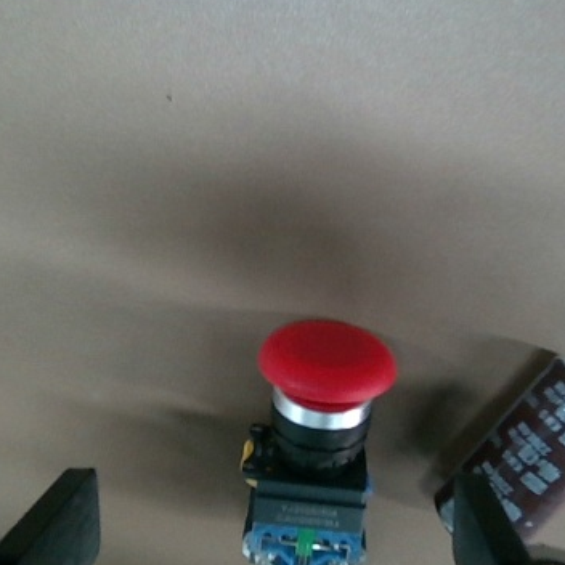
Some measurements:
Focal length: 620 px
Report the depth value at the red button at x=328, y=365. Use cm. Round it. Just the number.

17

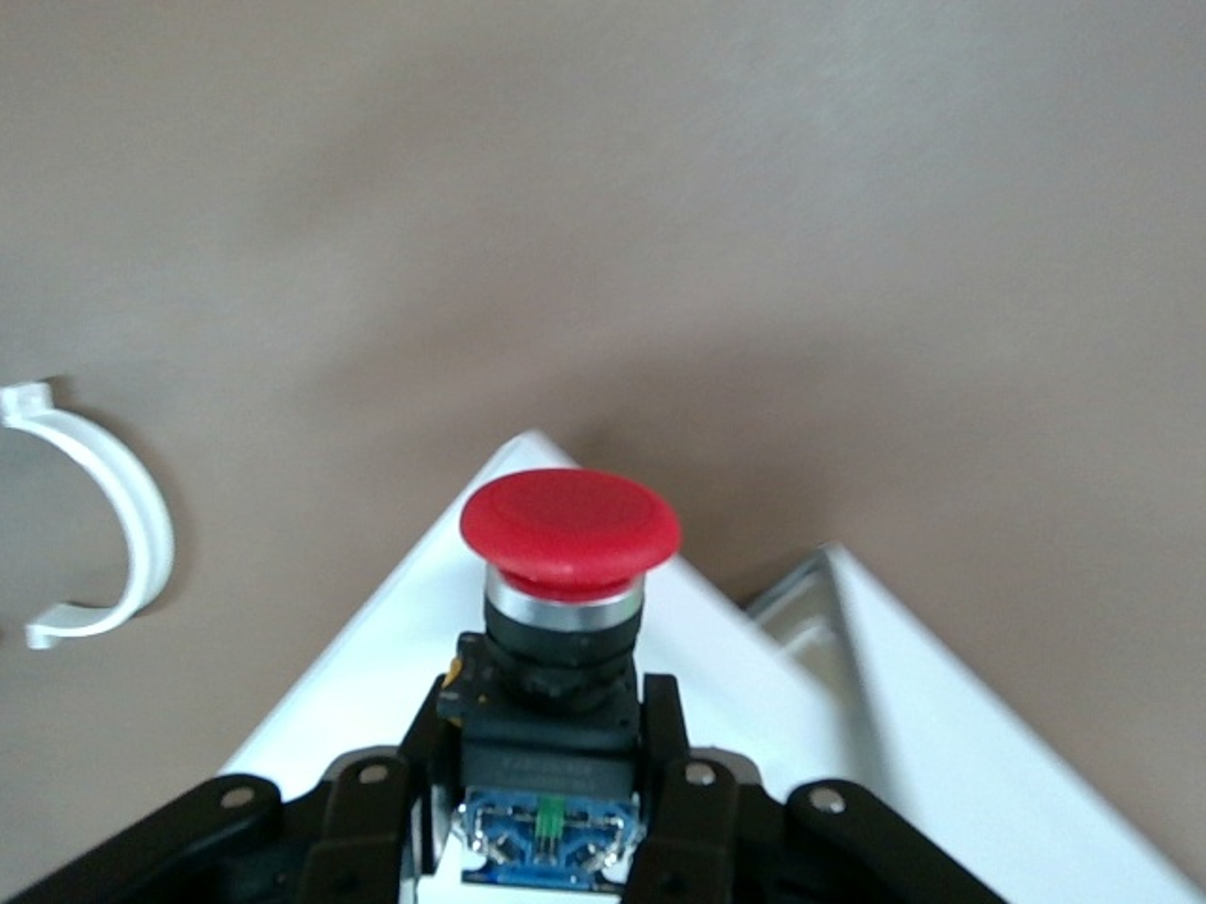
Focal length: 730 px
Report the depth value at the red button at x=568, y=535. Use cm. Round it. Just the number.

13

